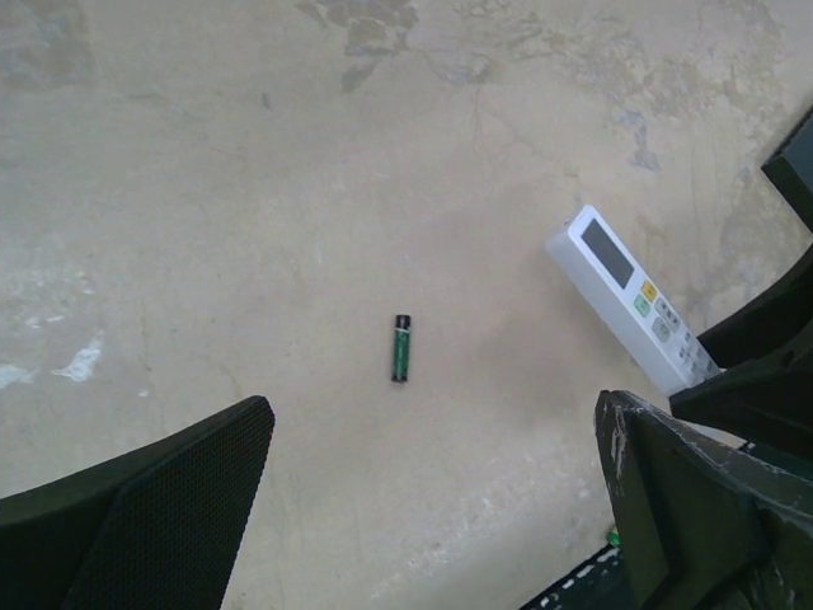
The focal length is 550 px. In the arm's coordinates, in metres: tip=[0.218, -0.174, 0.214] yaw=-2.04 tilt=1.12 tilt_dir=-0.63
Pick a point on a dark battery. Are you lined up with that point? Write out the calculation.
Dark battery: pixel (403, 323)
Where the gripper would land if lowered straight down: (342, 427)
Gap right in the image ≈ 0.033 m
Gap up in the image ≈ 0.066 m
Image right, in the arm's axes = (cos(yaw), sin(yaw)) = (cos(-2.04), sin(-2.04)) = (-0.452, -0.892)
Image up, in the arm's axes = (-sin(yaw), cos(yaw)) = (0.892, -0.452)
Move = gap right × image right + gap up × image up = 0.033 × (-0.452, -0.892) + 0.066 × (0.892, -0.452) = (0.044, -0.059) m
Target = tip + move = (0.218, -0.174) + (0.044, -0.059) = (0.262, -0.233) m
Length of the move = √(0.044² + (-0.059)²) = 0.074 m
Lined up (within 0.02 m)? 0.074 ≥ 0.02, so no
